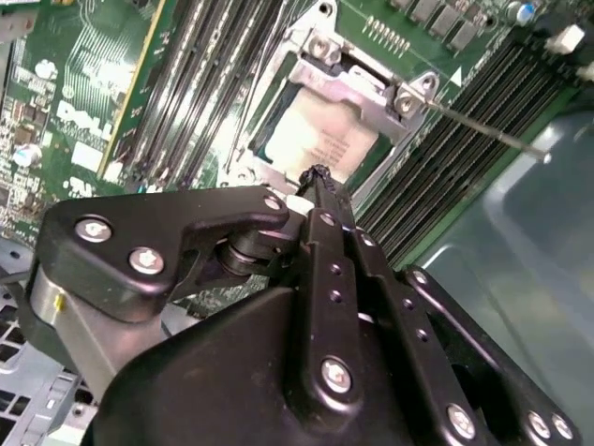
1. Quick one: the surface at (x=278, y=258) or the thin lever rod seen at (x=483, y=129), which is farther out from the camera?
the thin lever rod seen at (x=483, y=129)
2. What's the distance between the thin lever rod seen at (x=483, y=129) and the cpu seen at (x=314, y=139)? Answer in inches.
3.2 in
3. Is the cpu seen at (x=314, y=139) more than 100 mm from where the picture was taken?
yes
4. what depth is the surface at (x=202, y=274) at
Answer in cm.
10.7 cm
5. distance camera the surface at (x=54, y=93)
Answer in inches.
6.6 in
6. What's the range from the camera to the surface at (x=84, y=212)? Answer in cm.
7.6 cm
